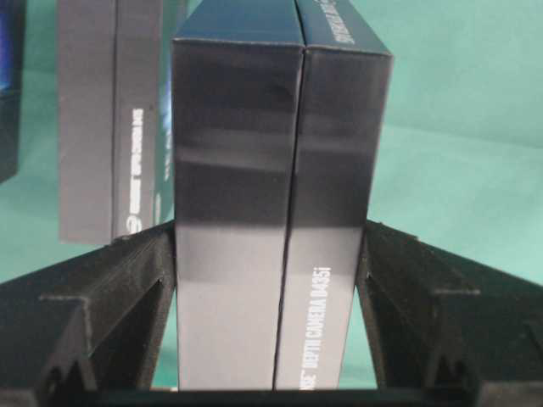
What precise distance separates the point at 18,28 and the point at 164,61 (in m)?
0.134

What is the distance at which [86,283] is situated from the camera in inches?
3.92

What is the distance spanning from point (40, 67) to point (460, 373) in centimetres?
37.3

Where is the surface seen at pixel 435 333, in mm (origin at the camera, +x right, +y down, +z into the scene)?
(29, 21, 94)

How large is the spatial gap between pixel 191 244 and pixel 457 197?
314 mm

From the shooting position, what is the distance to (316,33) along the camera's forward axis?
121 millimetres

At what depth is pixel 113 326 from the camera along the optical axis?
10.6 centimetres

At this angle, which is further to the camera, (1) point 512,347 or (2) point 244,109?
(2) point 244,109

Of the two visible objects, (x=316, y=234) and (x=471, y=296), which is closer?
(x=471, y=296)

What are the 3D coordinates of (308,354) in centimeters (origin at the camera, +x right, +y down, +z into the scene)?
(1.1, 4.1, 15.7)

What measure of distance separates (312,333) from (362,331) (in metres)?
0.302

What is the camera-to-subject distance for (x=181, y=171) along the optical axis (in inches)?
4.82

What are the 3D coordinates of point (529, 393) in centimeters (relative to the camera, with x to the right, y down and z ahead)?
(3.6, 2.5, 7.5)

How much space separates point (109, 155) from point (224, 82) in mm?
208

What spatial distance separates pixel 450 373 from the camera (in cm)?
8.9

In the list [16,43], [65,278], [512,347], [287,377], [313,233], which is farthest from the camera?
[16,43]

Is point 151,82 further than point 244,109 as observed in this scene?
Yes

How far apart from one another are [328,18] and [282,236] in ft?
0.185

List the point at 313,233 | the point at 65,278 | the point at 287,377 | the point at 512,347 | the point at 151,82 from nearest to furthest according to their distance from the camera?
1. the point at 512,347
2. the point at 65,278
3. the point at 313,233
4. the point at 287,377
5. the point at 151,82

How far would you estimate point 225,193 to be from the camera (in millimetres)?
126

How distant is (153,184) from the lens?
1.021ft

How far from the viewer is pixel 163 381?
1.503 ft

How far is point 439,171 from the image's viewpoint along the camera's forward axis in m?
0.399
